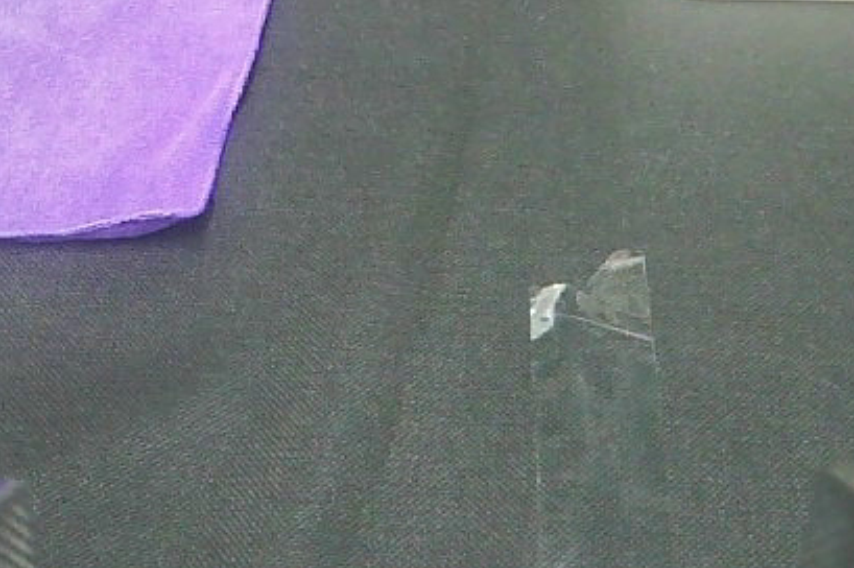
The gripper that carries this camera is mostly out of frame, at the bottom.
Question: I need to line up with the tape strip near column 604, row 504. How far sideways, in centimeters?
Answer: Estimate: 6.5 centimeters to the right.

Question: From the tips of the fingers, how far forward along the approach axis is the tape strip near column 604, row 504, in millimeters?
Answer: About 187 millimeters, forward only.

